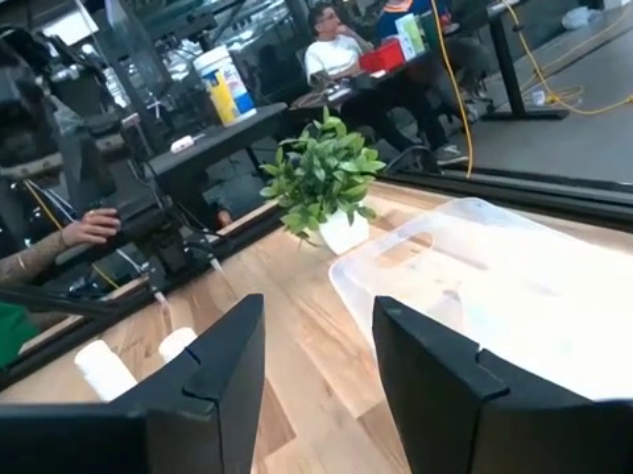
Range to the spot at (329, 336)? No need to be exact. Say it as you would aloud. forty-two centimetres
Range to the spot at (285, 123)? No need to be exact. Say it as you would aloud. one hundred twenty-nine centimetres
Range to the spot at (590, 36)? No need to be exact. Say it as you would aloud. four hundred eight centimetres
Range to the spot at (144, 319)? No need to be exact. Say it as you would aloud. sixty-seven centimetres
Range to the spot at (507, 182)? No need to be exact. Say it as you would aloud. fifty-one centimetres
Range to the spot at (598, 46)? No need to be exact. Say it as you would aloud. three hundred eighty-four centimetres
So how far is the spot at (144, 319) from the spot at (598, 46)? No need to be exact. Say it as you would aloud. four hundred fifty-one centimetres
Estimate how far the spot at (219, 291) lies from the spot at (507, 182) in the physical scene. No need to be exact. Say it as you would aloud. forty-one centimetres
